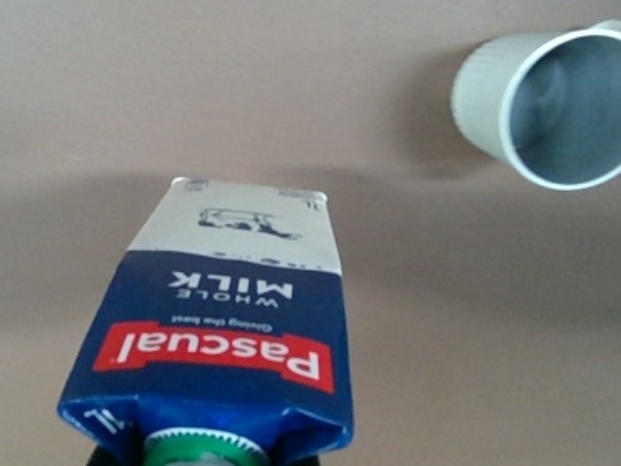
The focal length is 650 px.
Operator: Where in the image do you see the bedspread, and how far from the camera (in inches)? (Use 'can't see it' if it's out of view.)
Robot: can't see it
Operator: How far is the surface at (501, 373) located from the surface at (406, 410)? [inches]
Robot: About 3.0 in.
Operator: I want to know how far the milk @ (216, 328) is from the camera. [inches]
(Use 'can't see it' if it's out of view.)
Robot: About 6.3 in.
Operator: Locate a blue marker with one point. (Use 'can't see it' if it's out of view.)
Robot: can't see it
